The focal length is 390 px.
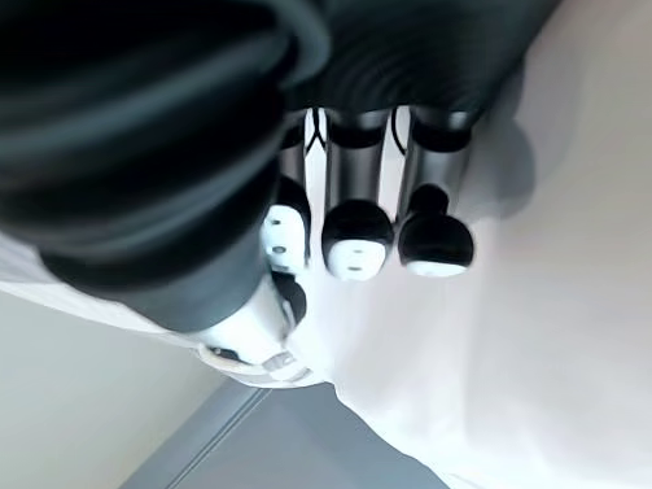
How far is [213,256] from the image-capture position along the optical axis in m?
0.068

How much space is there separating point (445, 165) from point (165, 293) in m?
0.080

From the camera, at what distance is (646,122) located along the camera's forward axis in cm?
10.6

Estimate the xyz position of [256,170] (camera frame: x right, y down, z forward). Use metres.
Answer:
(-0.012, -0.012, 0.065)

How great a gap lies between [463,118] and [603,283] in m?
0.063

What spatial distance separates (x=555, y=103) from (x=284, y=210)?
82 mm

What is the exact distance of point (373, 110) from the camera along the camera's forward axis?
0.326 feet

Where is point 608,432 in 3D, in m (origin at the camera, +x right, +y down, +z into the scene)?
(0.087, 0.059, 0.126)

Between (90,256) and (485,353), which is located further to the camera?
(485,353)

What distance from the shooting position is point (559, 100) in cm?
12.0

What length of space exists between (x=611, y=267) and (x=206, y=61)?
11.8 centimetres

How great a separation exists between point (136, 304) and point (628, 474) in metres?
0.152

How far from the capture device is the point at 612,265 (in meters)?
0.117

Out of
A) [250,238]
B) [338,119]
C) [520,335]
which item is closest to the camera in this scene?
[250,238]

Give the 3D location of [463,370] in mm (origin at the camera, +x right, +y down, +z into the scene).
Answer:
(55, 51, 162)

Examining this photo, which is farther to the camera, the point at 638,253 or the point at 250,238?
the point at 638,253

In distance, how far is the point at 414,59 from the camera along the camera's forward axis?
0.283ft

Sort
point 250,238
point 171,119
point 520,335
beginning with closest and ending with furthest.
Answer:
1. point 171,119
2. point 250,238
3. point 520,335

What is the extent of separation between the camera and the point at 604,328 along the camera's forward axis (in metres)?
0.121

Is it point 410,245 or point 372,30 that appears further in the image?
point 410,245

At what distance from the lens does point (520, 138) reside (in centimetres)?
13.1

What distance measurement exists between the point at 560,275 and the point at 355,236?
0.219 ft

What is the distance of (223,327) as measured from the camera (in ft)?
0.369
